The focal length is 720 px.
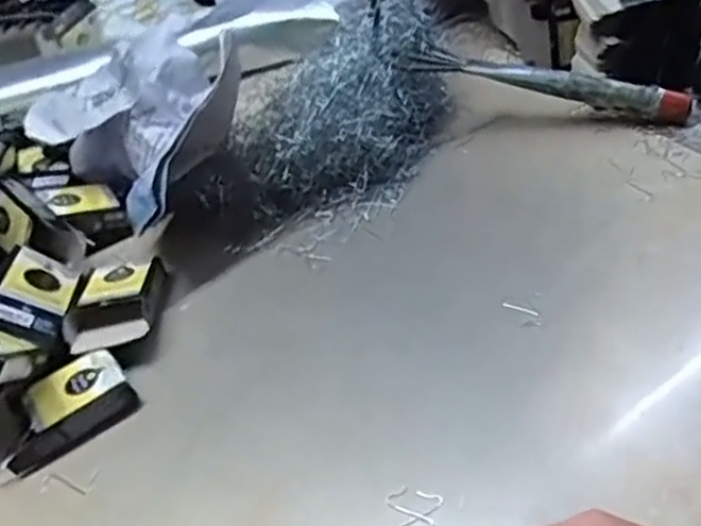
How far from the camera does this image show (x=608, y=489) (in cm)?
39.4

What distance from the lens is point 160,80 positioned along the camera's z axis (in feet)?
2.214

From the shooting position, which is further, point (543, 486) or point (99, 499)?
point (99, 499)

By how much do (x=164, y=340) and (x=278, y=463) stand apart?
0.157 metres

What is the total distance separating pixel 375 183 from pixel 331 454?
26.9 cm

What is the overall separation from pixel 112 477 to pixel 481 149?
0.409 metres

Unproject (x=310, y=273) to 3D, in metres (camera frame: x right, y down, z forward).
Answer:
(-0.028, 0.010, 0.592)

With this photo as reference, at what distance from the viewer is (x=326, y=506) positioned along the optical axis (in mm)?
432

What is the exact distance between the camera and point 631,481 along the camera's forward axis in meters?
0.392

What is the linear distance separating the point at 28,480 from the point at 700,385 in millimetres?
441

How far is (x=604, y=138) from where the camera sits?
0.651 metres

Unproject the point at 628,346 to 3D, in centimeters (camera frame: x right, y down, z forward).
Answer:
(19.6, 5.9, 47.8)

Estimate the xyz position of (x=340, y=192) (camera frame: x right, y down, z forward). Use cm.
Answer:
(-0.5, -6.0, 64.7)

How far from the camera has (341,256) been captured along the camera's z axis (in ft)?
1.950

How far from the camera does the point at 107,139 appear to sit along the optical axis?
70.9 centimetres

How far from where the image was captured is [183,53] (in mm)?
685

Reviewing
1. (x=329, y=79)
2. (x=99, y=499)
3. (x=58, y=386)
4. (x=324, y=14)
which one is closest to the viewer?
(x=99, y=499)

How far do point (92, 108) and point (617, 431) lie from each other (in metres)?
0.507

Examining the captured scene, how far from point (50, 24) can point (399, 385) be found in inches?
26.31

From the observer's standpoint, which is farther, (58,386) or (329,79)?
(329,79)

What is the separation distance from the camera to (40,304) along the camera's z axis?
57.8 centimetres

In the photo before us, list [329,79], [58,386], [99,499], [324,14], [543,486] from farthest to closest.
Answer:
[324,14]
[329,79]
[58,386]
[99,499]
[543,486]
